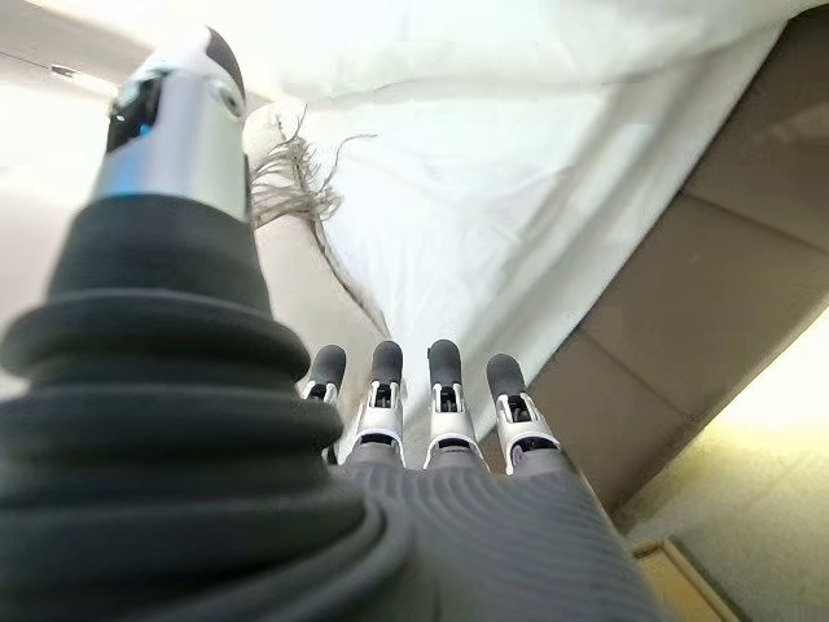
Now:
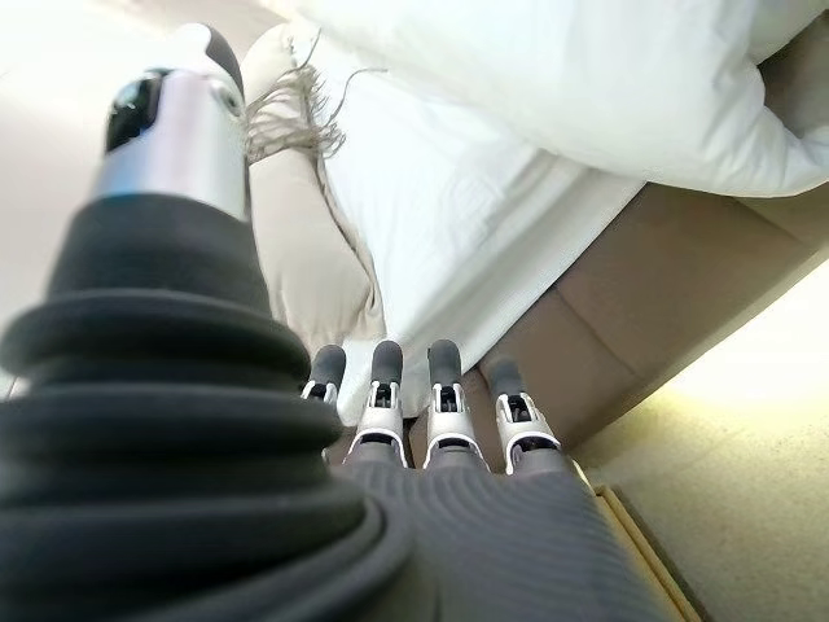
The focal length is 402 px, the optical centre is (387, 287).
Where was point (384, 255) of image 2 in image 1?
[397, 310]
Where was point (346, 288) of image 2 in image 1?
[360, 348]
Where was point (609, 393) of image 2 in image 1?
[659, 436]
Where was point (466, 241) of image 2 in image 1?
[484, 289]
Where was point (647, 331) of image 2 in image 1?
[687, 365]
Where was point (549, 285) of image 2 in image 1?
[575, 326]
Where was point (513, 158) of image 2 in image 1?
[522, 204]
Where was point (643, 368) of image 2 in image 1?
[690, 405]
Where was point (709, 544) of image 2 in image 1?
[788, 593]
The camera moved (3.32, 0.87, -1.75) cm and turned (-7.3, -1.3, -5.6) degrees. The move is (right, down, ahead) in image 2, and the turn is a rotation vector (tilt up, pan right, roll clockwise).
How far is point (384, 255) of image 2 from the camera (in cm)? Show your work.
Same point in image 1: (397, 310)
Lens distortion: small
With the camera's turn undone = (397, 310) rotated by (7.3, 1.3, 5.6) degrees = (406, 260)
Parallax in x = 406 - 384 = 22 px
Pixels from centre = 406 - 387 = 19 px
Depth = (focal length · move right - pixels from centre · move ahead) / parallax = (402 · 3.32 - 19 · (-1.75)) / 22 = (1334.64 - (-33.25)) / 22 = 1367.89 / 22 = 62.2 cm
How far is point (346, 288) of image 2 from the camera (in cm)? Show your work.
Same point in image 1: (360, 348)
Lens distortion: small
With the camera's turn undone = (360, 348) rotated by (7.3, 1.3, 5.6) degrees = (366, 294)
Parallax in x = 366 - 346 = 20 px
Pixels from centre = 366 - 387 = -21 px
Depth = (focal length · move right - pixels from centre · move ahead) / parallax = (402 · 3.32 - (-21) · (-1.75)) / 20 = (1334.64 - 36.75) / 20 = 1297.89 / 20 = 64.9 cm
